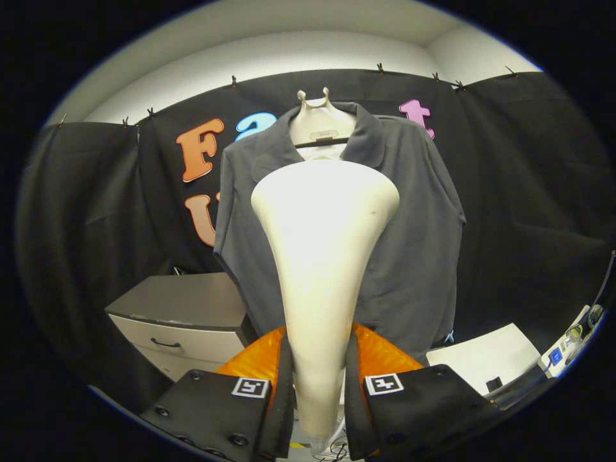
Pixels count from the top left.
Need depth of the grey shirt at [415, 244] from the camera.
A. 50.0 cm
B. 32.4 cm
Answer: B.
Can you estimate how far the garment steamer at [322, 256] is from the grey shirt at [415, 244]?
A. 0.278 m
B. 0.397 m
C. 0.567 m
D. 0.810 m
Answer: A.
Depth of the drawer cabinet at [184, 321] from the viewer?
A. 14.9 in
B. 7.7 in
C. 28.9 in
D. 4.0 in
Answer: A.
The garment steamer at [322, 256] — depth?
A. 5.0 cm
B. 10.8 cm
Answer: B.
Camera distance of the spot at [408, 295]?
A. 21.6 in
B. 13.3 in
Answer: B.
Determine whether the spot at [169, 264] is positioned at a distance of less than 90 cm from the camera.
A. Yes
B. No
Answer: B.
